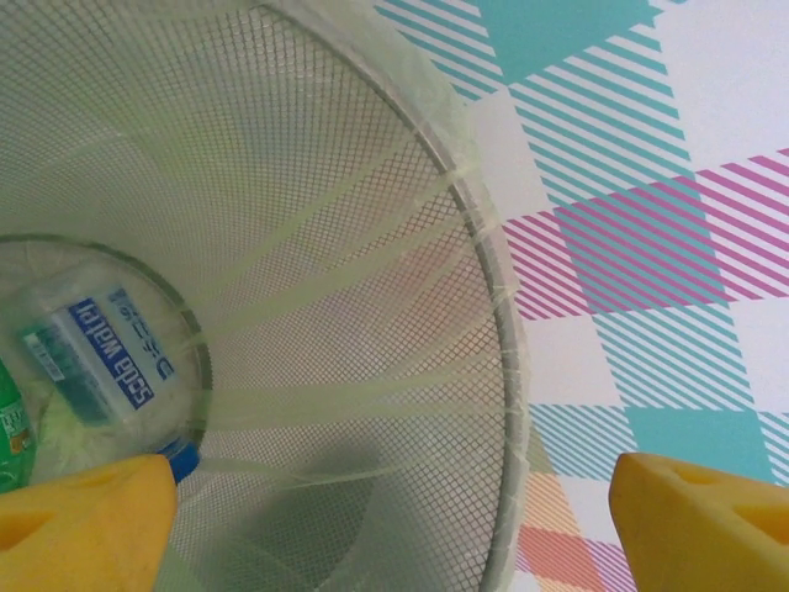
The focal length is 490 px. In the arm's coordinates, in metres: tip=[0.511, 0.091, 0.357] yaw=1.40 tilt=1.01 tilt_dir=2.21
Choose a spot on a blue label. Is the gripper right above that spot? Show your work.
Blue label: pixel (99, 358)
Spot straight below the gripper: (30, 428)
Gap right in the image: about 0.030 m
Gap up in the image: about 0.042 m
Image right, in the arm's axes = (cos(yaw), sin(yaw)) = (cos(1.40), sin(1.40)) = (0.170, 0.985)
Image up, in the arm's axes = (-sin(yaw), cos(yaw)) = (-0.985, 0.170)
Move = gap right * image right + gap up * image up = 0.030 * (0.170, 0.985) + 0.042 * (-0.985, 0.170) = (-0.036, 0.037) m
New position = tip + move = (0.511, 0.091) + (-0.036, 0.037) = (0.475, 0.128) m
Length of the move = sqrt((-0.036)^2 + 0.037^2) = 0.052 m
Lined up (within 0.02 m)? 0.052 >= 0.02, so no
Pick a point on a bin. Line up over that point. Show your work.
Bin: pixel (494, 308)
Spot straight below the gripper: (30, 428)
Gap right in the image: about 0.121 m
Gap up in the image: about 0.056 m
Image right, in the arm's axes = (cos(yaw), sin(yaw)) = (cos(1.40), sin(1.40)) = (0.170, 0.985)
Image up, in the arm's axes = (-sin(yaw), cos(yaw)) = (-0.985, 0.170)
Move = gap right * image right + gap up * image up = 0.121 * (0.170, 0.985) + 0.056 * (-0.985, 0.170) = (-0.035, 0.129) m
New position = tip + move = (0.511, 0.091) + (-0.035, 0.129) = (0.476, 0.220) m
Length of the move = sqrt((-0.035)^2 + 0.129^2) = 0.134 m
Already lined up (within 0.02 m)? 0.134 >= 0.02, so no
